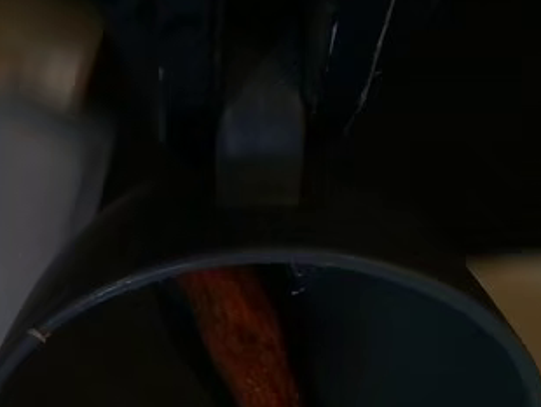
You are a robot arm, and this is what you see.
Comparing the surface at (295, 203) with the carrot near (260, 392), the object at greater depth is the carrot near (260, 392).
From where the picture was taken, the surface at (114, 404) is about 15cm away.
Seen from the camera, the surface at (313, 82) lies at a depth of 8cm.
